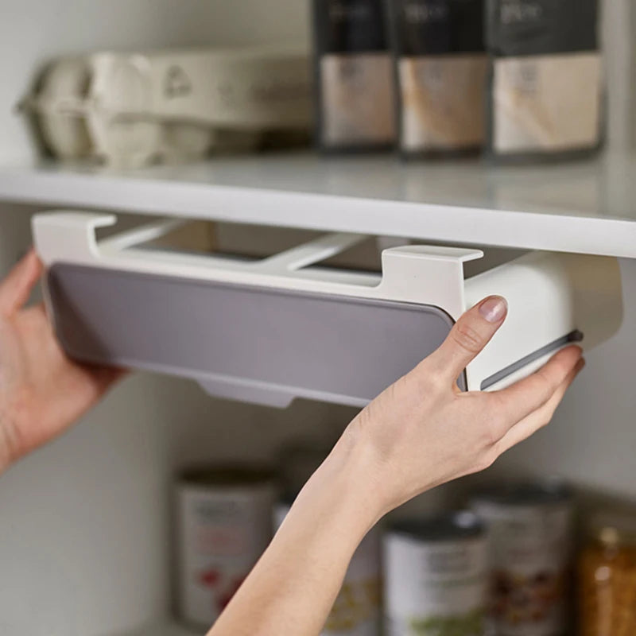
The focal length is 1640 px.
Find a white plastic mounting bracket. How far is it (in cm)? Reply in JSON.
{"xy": [269, 272], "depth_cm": 92.7}
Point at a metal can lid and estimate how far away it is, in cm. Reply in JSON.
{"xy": [526, 494], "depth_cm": 124.4}
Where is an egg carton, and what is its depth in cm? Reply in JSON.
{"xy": [172, 102], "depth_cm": 114.0}
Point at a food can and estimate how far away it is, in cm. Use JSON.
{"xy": [219, 535], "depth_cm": 126.5}
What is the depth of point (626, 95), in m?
1.164
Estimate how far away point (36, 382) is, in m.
1.095
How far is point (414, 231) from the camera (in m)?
0.897
